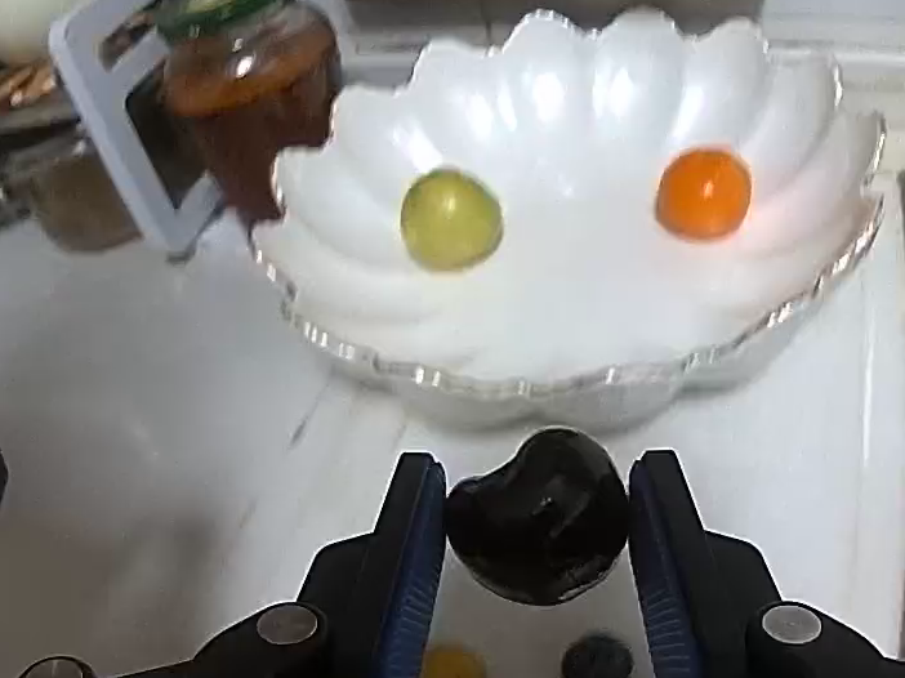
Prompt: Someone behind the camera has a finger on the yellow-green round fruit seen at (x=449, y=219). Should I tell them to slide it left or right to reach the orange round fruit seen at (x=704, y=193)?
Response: right

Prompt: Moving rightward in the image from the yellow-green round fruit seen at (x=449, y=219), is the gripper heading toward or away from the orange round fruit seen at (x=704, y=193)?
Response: toward

